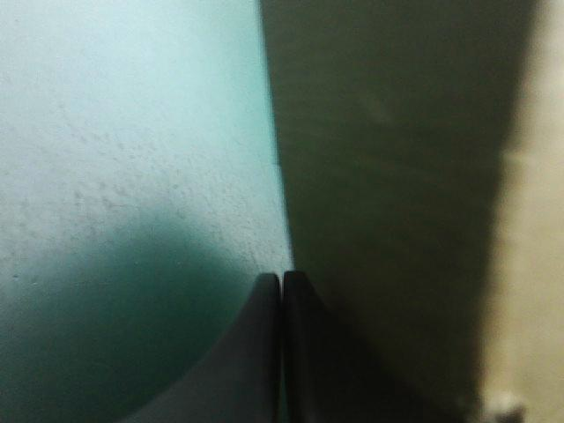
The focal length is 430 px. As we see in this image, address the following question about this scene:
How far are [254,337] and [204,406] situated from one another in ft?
0.075

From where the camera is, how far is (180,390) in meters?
0.069

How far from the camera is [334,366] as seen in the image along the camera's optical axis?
0.241ft

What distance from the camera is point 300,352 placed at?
0.268ft

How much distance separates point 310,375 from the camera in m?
0.071

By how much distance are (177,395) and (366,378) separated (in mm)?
30

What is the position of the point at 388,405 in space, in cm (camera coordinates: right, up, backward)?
(1.5, -3.1, -6.2)

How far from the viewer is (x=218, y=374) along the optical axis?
0.235 ft

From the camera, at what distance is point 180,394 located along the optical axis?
6.8 centimetres

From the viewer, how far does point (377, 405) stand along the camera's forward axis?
6.2cm

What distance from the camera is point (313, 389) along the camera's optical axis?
67 mm

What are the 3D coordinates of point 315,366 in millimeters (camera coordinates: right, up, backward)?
(6, -30, -74)

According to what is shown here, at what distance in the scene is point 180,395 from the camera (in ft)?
0.221

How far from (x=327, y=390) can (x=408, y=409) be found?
12 mm

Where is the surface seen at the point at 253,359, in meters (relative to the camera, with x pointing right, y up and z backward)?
(-0.004, -0.030, -0.076)
